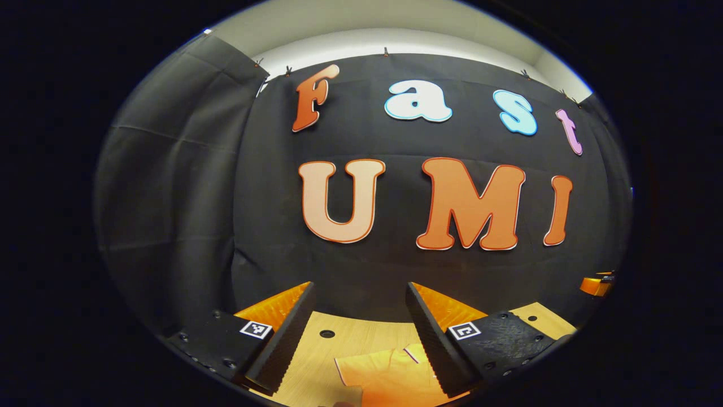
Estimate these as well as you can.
1. Pixel (448,228) is how far from the camera?
Options: 508 mm | 882 mm
508 mm
2. Estimate the distance from the camera to pixel (484,273).
Options: 744 mm | 481 mm
481 mm
3. In terms of depth, which comes first from the camera: pixel (253,291) or pixel (444,200)?
Options: pixel (444,200) | pixel (253,291)
pixel (444,200)
4. please estimate depth for the light wooden desk near (350,345)
Options: 923 mm | 451 mm | 107 mm | 220 mm
451 mm
